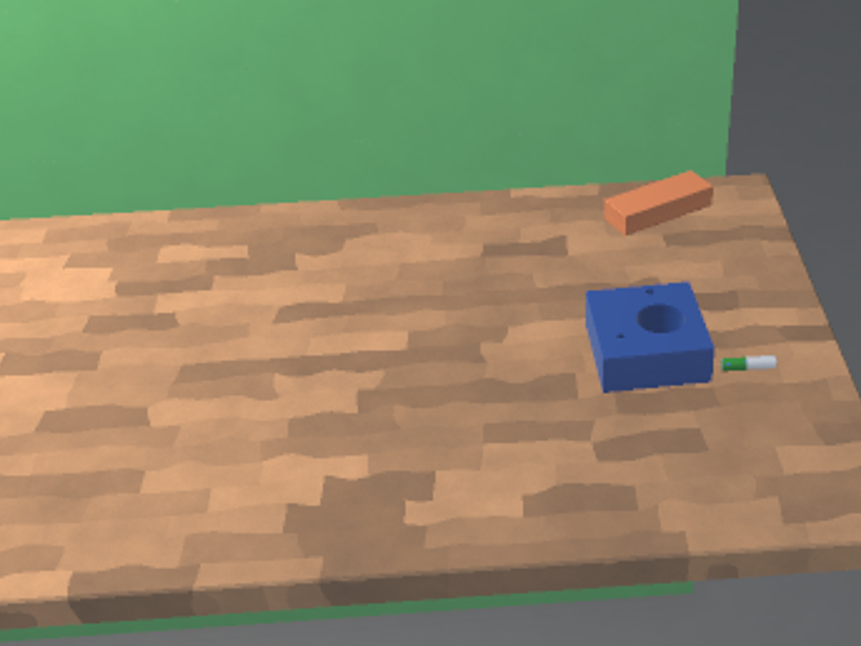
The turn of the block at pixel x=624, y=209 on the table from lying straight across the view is 26 degrees.
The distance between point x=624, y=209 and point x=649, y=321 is 7 in.
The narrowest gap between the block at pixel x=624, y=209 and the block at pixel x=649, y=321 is 5 in.
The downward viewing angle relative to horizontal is 37 degrees.
